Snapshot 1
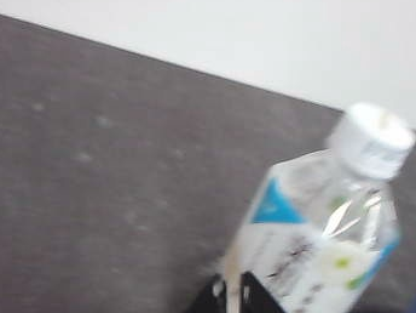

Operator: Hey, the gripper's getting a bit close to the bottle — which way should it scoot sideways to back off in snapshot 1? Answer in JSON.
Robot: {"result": "left"}
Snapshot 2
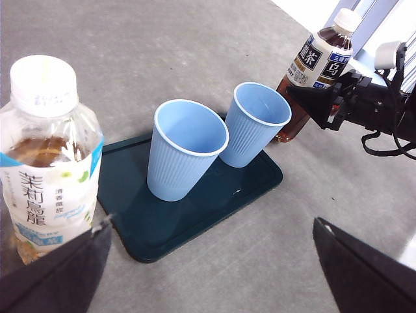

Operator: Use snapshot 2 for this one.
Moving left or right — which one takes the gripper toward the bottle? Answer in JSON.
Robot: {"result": "right"}
